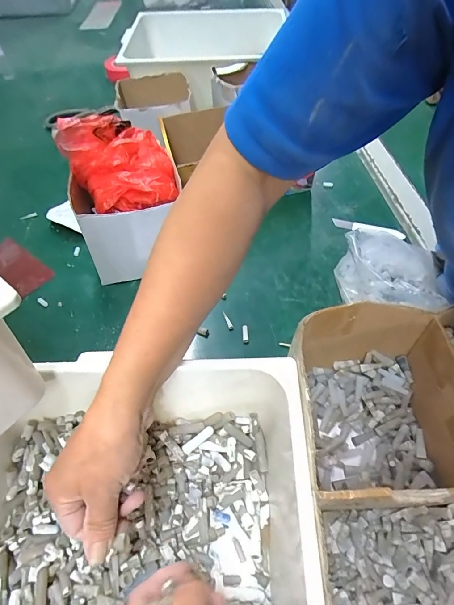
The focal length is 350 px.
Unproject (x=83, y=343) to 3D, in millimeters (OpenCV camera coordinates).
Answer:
(-182, 52, 447)

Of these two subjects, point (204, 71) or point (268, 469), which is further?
point (204, 71)

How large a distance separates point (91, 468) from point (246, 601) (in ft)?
0.57

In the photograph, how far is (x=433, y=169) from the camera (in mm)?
259

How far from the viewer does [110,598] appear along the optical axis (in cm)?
27.1

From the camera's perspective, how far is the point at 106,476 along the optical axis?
9.27 inches

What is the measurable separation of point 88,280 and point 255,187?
0.33m

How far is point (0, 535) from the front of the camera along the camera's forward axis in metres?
0.31

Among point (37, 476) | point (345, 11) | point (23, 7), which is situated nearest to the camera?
point (345, 11)

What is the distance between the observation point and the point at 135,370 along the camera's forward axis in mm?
244

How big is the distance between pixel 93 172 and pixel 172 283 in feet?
0.94

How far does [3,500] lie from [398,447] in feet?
1.20

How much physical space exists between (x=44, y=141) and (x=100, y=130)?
1.366 feet

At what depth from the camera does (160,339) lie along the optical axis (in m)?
0.25

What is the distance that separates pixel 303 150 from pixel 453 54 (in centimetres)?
9.4

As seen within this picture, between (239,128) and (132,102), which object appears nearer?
(239,128)

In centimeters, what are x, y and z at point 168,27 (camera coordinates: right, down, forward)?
(-13.3, -62.8, 80.3)

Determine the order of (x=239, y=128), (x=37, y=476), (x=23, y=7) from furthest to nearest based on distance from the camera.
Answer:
(x=23, y=7) → (x=37, y=476) → (x=239, y=128)

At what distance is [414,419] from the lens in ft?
1.10

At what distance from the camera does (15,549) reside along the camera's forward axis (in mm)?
300

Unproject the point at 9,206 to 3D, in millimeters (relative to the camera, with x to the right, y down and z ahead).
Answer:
(-401, -176, 649)

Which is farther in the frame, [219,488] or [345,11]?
[219,488]

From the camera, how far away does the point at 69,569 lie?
0.926 ft
